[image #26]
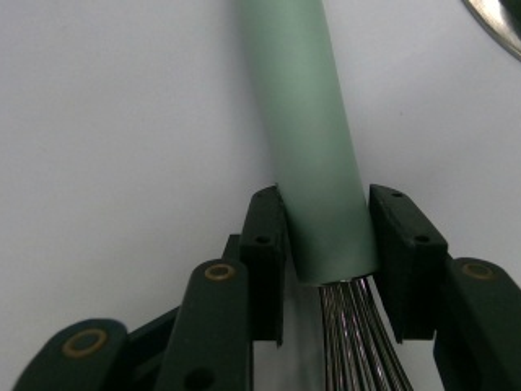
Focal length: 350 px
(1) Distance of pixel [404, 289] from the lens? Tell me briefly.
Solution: About 6.9cm from the camera.
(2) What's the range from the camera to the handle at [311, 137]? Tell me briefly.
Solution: Roughly 7.8cm from the viewpoint.
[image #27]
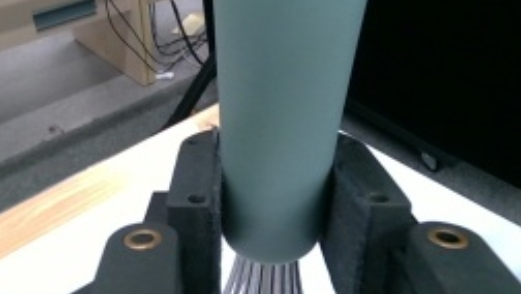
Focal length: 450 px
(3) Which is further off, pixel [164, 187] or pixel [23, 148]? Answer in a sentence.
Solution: Pixel [23, 148] is further away.
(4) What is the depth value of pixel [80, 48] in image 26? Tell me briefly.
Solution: Depth: 11.2cm.
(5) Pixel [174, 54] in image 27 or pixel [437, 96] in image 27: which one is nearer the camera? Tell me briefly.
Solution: Pixel [437, 96] in image 27.
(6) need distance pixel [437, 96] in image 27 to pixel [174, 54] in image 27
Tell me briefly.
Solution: approx 117.0cm
